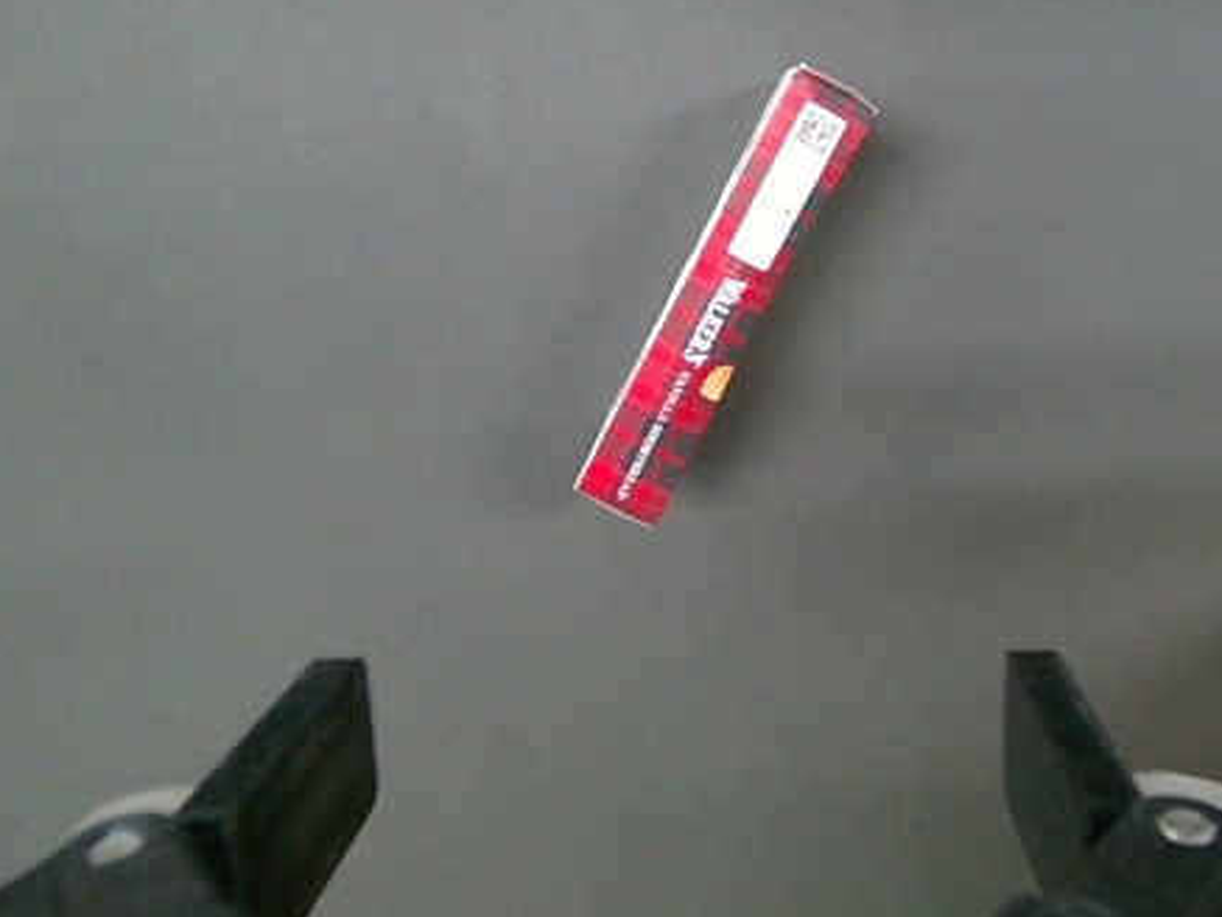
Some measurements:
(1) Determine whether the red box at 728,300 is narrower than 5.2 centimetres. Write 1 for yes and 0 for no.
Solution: 1
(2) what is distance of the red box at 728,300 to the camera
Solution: Estimated at 48.4 centimetres.
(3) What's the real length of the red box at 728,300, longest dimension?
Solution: It comes to about 22.1 centimetres.
